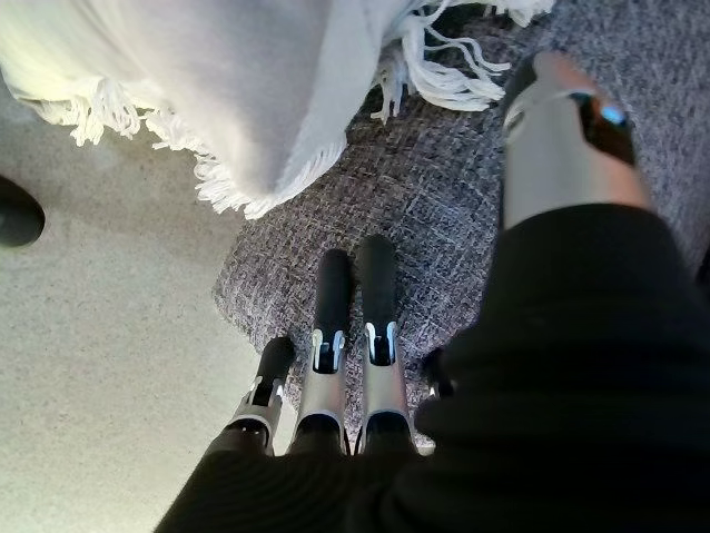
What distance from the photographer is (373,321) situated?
12.4 centimetres

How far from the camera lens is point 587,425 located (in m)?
0.039

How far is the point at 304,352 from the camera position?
15.0 centimetres

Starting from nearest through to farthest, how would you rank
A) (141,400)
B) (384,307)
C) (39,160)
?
(384,307)
(39,160)
(141,400)

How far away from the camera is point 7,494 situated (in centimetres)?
37.7

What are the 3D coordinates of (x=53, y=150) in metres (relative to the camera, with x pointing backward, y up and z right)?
(-0.321, 0.110, -0.285)

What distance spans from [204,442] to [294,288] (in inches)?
19.64

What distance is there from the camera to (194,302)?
444mm

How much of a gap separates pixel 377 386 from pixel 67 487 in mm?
535

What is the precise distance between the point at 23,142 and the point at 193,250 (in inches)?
7.07

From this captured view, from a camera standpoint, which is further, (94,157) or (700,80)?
(94,157)

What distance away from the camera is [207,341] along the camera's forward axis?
47.2 cm

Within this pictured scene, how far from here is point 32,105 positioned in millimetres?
299

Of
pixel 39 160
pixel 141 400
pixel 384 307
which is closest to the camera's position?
pixel 384 307

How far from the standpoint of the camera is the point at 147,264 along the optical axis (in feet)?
1.306

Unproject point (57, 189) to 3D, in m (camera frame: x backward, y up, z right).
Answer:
(-0.331, 0.075, -0.290)

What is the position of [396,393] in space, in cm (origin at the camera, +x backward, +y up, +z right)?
(-11.1, -4.2, 1.4)

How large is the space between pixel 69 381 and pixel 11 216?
19.4cm

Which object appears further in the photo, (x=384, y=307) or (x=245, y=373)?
(x=245, y=373)

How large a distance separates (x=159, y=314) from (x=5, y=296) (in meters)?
0.141

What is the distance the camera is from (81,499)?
431mm

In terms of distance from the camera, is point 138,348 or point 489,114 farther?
point 138,348

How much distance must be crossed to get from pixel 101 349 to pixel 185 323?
0.301 feet
